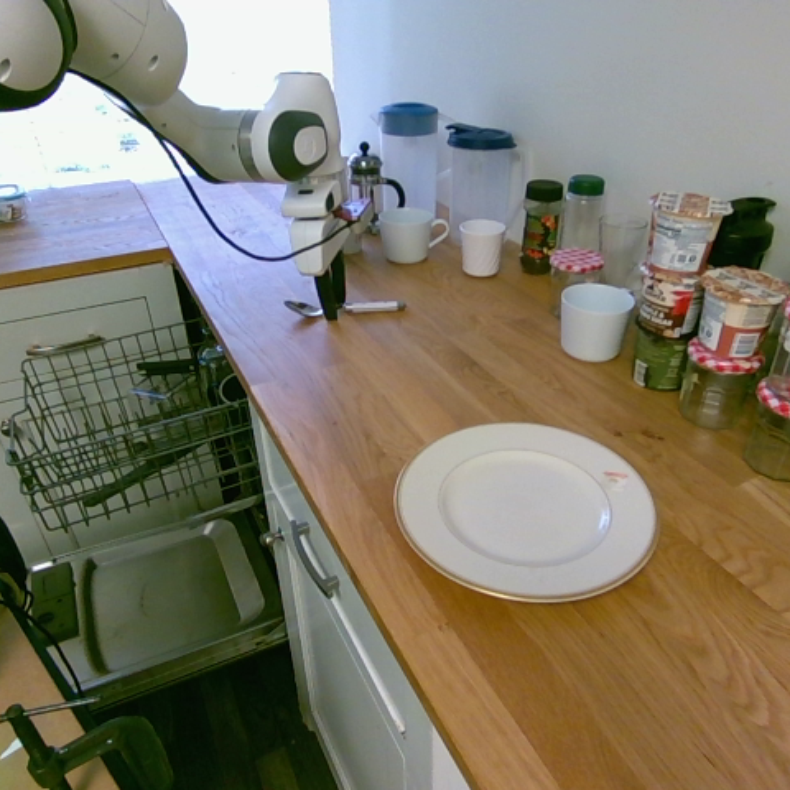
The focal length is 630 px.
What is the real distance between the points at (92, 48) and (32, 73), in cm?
12.5
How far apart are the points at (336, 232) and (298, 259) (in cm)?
10.2
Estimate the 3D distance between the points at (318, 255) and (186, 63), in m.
0.303
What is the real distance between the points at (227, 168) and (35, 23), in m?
0.385
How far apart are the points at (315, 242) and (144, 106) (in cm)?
27.9
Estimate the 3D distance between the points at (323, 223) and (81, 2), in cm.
39.3
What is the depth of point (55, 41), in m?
0.453
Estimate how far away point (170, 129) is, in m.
0.760
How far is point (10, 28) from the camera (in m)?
0.422
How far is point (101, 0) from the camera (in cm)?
52.5
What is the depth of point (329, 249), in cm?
92.7
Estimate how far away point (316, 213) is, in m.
0.861
